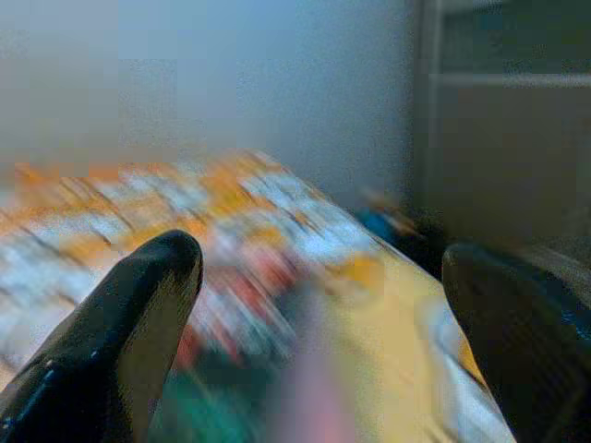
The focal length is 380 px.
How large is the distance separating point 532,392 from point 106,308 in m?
0.079

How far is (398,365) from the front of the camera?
1.258 feet

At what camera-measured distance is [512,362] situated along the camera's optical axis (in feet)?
0.244

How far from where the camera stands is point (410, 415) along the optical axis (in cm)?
33.3

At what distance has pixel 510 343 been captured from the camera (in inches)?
2.95

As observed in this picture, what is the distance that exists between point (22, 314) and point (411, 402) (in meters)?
0.537

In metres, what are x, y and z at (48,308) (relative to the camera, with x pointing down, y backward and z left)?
(0.132, -0.542, 0.360)

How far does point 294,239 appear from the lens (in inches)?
26.39

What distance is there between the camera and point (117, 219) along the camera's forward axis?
844mm

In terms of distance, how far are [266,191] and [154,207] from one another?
27.1 cm

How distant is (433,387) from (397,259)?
0.838ft

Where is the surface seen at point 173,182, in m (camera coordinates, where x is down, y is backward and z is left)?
(-0.100, -1.016, 0.332)

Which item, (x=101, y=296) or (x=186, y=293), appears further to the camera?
(x=186, y=293)

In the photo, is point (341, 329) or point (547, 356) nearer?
point (547, 356)

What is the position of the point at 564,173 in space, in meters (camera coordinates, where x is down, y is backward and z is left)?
(-0.112, -0.896, -0.659)

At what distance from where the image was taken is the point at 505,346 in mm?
76

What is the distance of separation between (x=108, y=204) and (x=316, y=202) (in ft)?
1.693

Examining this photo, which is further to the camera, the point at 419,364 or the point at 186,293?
the point at 419,364

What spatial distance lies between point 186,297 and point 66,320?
3.3 cm

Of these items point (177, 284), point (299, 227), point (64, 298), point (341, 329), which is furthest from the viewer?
point (299, 227)

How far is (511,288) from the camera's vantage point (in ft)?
0.241

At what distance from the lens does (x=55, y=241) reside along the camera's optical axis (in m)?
0.764

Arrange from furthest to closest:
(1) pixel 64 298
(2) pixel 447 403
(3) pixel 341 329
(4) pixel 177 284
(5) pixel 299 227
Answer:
(5) pixel 299 227
(1) pixel 64 298
(3) pixel 341 329
(2) pixel 447 403
(4) pixel 177 284
